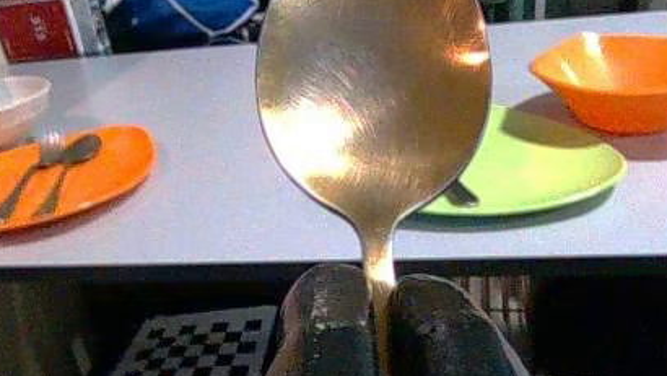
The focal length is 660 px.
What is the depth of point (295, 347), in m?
0.075
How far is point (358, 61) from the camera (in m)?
0.121
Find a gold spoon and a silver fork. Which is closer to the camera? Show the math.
Gold spoon: at (371, 74), depth ≈ 12.1 cm
Silver fork: at (51, 147), depth ≈ 65.9 cm
Depths: 12.1 < 65.9
Answer: gold spoon
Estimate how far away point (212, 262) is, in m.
0.448
